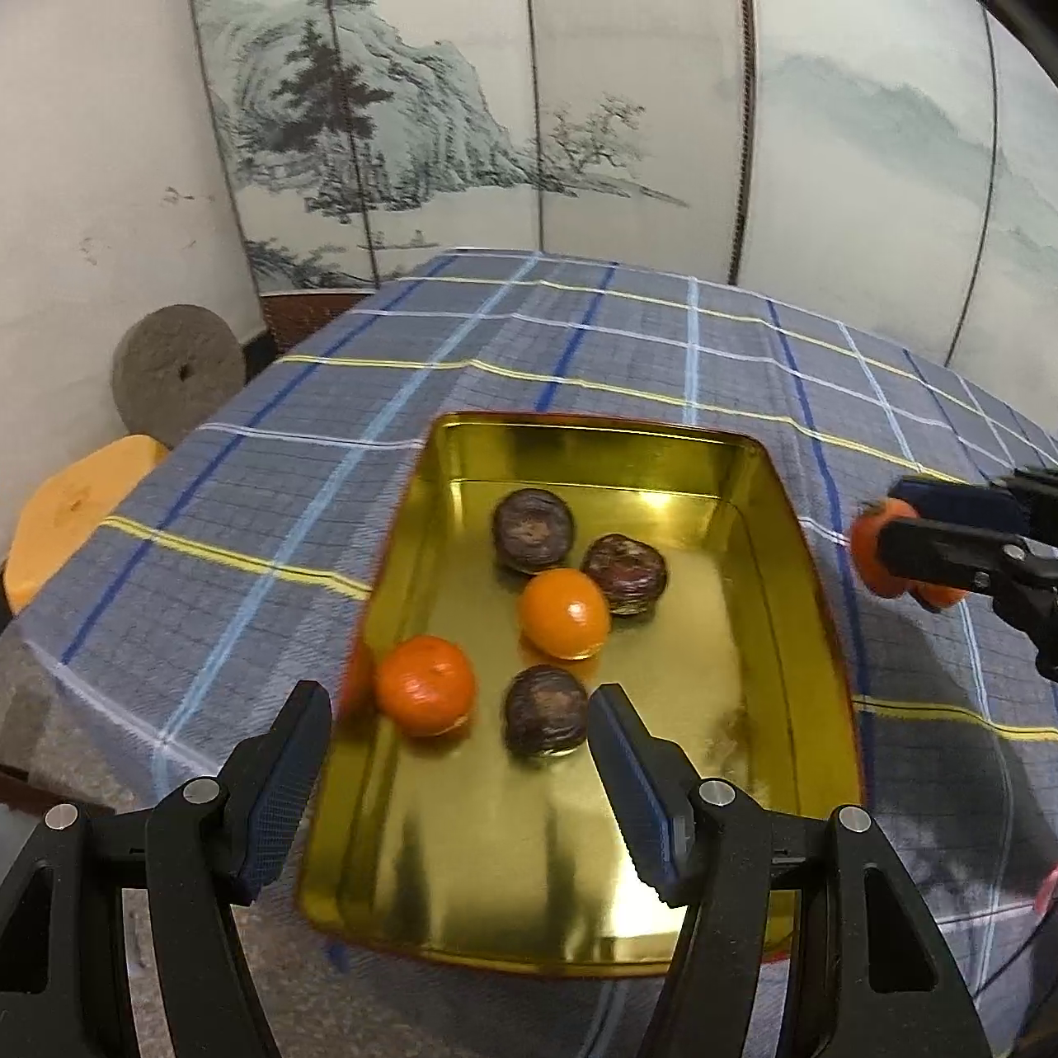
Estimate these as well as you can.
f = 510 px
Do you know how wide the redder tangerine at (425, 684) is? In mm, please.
roughly 37 mm

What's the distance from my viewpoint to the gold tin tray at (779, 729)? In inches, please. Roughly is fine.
The gold tin tray at (779, 729) sits about 7 in away.

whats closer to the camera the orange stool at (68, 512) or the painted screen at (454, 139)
Looks like the orange stool.

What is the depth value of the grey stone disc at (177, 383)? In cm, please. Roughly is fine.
Around 129 cm.

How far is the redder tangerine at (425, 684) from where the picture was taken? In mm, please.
Roughly 175 mm.

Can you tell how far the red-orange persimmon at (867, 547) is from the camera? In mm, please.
It's roughly 138 mm from the lens.

